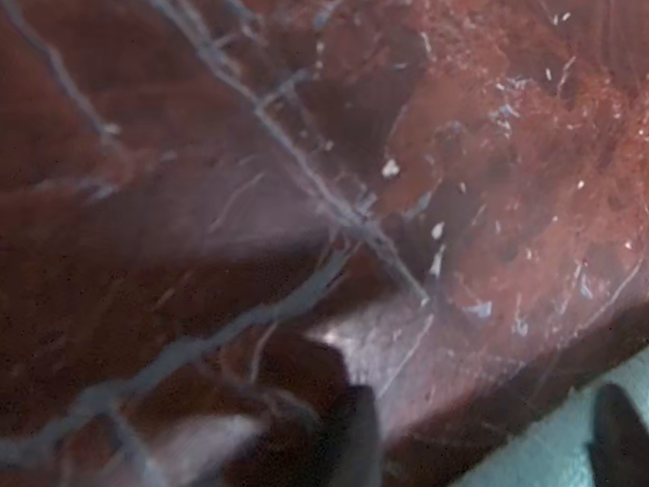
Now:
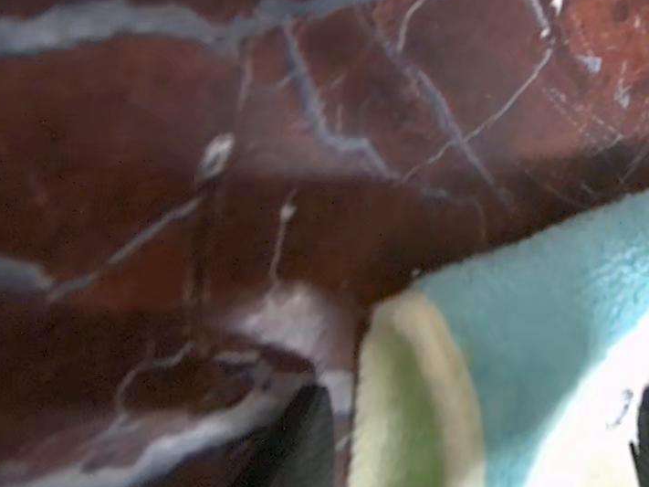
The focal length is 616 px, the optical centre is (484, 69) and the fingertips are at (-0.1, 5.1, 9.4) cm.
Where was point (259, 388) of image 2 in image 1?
out of view
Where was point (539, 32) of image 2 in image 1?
[417, 303]
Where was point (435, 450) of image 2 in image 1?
out of view
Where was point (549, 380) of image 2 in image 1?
out of view
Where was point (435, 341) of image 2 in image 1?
out of view
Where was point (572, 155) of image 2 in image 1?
[469, 401]
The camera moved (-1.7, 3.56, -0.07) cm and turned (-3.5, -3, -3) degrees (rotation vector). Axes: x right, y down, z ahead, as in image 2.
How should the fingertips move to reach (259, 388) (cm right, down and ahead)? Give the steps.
Same point in image 1: out of view, so can't triangulate
Estimated depth ≈ 8.9 cm
Right of the camera ≈ -3.2 cm
Down from the camera ≈ 4.3 cm
Offset = (right, down, depth) − fingertips = (-3.2, 4.3, 8.9) − (-0.1, 5.1, 9.4) = (-3.1, -0.8, -0.5) cm
Between the fingers? maybe
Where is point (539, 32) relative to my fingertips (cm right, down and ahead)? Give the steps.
Same point in image 1: (417, 303)
Lens distortion: small
Without the rotation = (417, 303) rotated by (3.5, 3, 3) degrees = (440, 257)
Shift in y = 257 − 32 = 225 px
Pixels from centre = 257 − 69 = 188 px
Depth = (focal length × move down − pixels from centre × move ahead) / shift = (616 × 3.56 − 188 × (-0.07)) / 225 = (2192.96 − (-13.16)) / 225 = 2206.12 / 225 = 9.8 cm
Right of the camera = (x − centre x) × depth / focal length = (539 − 484) × 9.8 / 616 = 0.9 cm
Down from the camera = (y − centre y) × depth / focal length = (32 − 69) × 9.8 / 616 = -0.6 cm
Offset = (right, down, depth) − fingertips = (0.9, -0.6, 9.8) − (-0.1, 5.1, 9.4) = (1.0, -5.7, 0.4) cm
Between the fingers? no
